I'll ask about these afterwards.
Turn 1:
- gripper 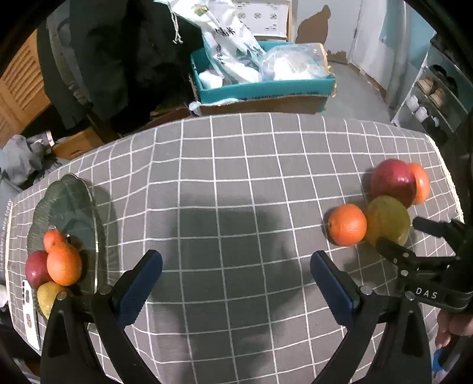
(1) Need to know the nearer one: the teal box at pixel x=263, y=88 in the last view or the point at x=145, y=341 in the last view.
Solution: The point at x=145, y=341 in the last view.
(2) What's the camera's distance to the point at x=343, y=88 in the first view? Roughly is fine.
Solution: 92 centimeters.
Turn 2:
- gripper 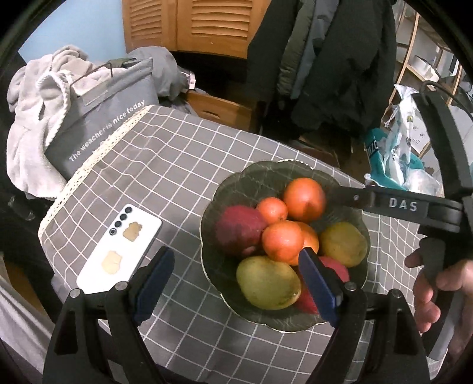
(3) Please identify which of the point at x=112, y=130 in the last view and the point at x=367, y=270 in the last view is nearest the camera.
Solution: The point at x=367, y=270 in the last view.
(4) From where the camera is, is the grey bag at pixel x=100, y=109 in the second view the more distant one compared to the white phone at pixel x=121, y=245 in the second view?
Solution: Yes.
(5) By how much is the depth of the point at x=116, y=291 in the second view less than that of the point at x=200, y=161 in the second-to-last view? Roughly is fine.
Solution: 15 centimeters.
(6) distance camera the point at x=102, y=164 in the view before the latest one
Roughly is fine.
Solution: 22 centimeters.
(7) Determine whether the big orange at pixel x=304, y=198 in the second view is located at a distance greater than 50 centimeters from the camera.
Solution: No.
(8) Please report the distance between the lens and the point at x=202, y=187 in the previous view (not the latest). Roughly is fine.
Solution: 20 centimeters.
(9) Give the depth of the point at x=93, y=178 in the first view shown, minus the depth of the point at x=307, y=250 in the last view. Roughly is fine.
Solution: 12 centimeters.
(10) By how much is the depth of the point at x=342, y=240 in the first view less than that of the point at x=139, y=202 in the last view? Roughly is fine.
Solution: 11 centimeters.
